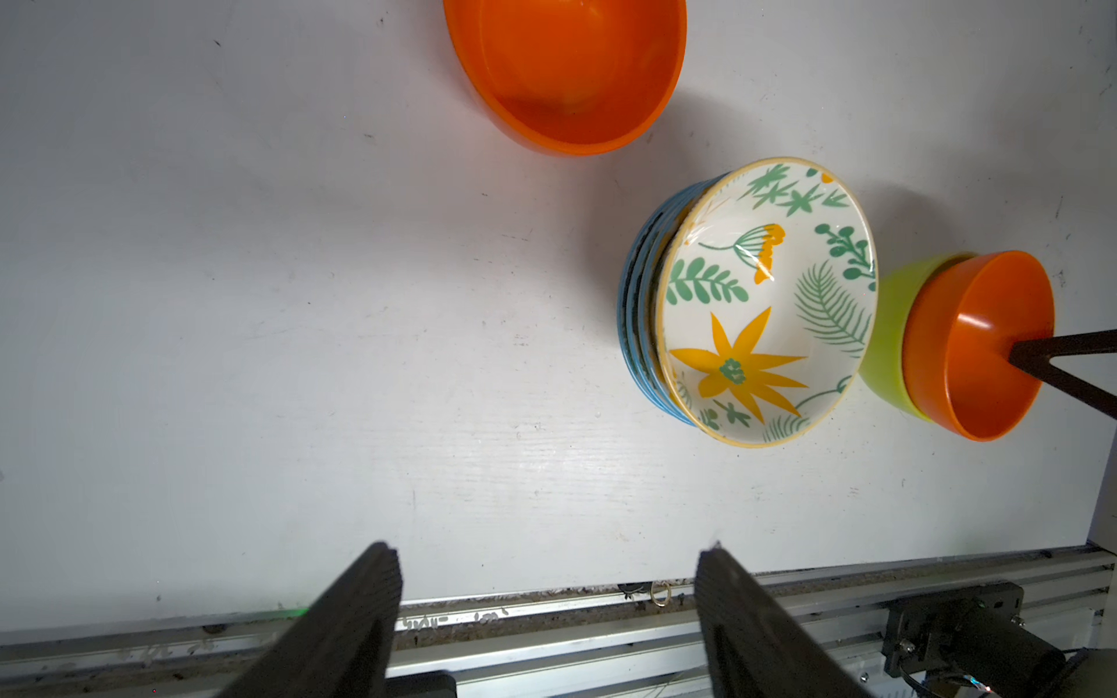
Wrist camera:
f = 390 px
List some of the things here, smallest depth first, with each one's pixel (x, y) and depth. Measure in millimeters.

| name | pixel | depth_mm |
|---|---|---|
| orange bowl | [568, 77] | 215 |
| floral plate | [765, 299] | 223 |
| green bowl | [881, 369] | 271 |
| orange bowl | [963, 327] | 280 |

